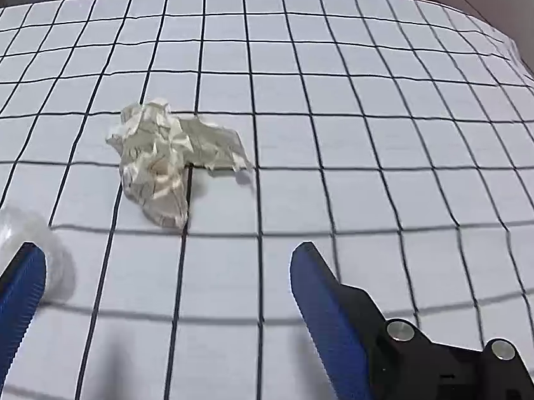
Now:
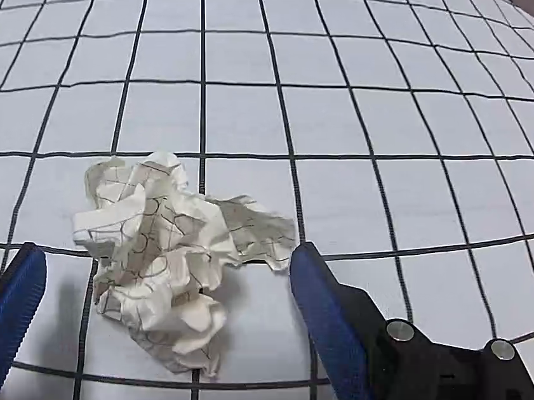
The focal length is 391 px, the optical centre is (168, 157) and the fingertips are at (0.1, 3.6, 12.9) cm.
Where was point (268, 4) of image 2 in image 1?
[251, 22]
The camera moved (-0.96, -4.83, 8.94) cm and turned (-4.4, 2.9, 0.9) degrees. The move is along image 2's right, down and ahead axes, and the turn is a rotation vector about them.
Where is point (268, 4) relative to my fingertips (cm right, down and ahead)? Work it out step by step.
Match in image 1: (251, 22)
Lens distortion: noticeable, but triangulation still works here
Without the rotation = (251, 22) rotated by (4.4, -2.9, -0.9) degrees = (230, -12)
Shift in x = 230 - 268 = -38 px
Pixels from centre = 230 - 168 = 62 px
Depth = (focal length * move right - pixels from centre * move ahead) / shift = (391 * (-0.96) - 62 * 8.94) / (-38) = (-375.36 - 554.28) / (-38) = -929.64 / (-38) = 24.5 cm
Right of the camera ≈ 6.8 cm
Down from the camera ≈ -10.3 cm
Offset = (right, down, depth) - fingertips = (6.8, -10.3, 24.5) - (0.1, 3.6, 12.9) = (6.7, -13.9, 11.6) cm
Between the fingers? no
